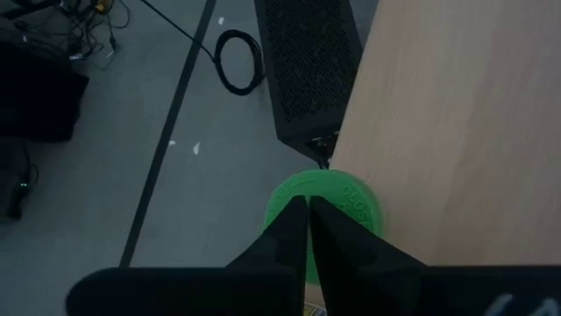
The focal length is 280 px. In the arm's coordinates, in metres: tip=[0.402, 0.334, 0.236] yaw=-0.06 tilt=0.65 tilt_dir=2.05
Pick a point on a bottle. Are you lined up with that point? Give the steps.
Bottle: at (358, 204)
Going straight down, the gripper lands at: (346, 213)
Gap right in the picture ≈ 0.019 m
Gap up in the picture ≈ 0.002 m
Picture right, in the arm's axes = (cos(yaw), sin(yaw)) = (cos(-0.06), sin(-0.06)) = (0.998, -0.060)
Picture up, in the arm's axes = (-sin(yaw), cos(yaw)) = (0.060, 0.998)
Move = gap right × picture right + gap up × picture up = 0.019 × (0.998, -0.060) + 0.002 × (0.060, 0.998) = (0.019, 0.001) m
Target = tip + move = (0.402, 0.334) + (0.019, 0.001) = (0.421, 0.335) m
Length of the move = √(0.019² + 0.001²) = 0.019 m
Lined up (within 0.02 m)? 0.019 < 0.02, so yes
